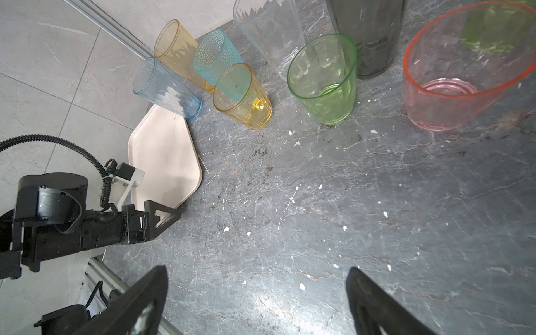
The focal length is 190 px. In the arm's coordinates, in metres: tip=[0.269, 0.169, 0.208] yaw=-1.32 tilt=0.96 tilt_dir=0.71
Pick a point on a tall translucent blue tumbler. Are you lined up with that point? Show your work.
Tall translucent blue tumbler: pixel (159, 85)
Spot straight below the gripper: (331, 254)
Gap right in the image: about -0.288 m
Gap up in the image: about 0.311 m
Image right, in the arm's axes = (cos(yaw), sin(yaw)) = (cos(-1.32), sin(-1.32)) = (0.248, -0.969)
Image up, in the arm's axes = (-sin(yaw), cos(yaw)) = (0.969, 0.248)
Move = gap right * image right + gap up * image up = -0.288 * (0.248, -0.969) + 0.311 * (0.969, 0.248) = (0.230, 0.356) m
Target = tip + move = (0.269, 0.169) + (0.230, 0.356) = (0.499, 0.525) m
Distance to move = sqrt(0.230^2 + 0.356^2) = 0.424 m
Lined up (within 0.02 m)? 0.424 >= 0.02, so no
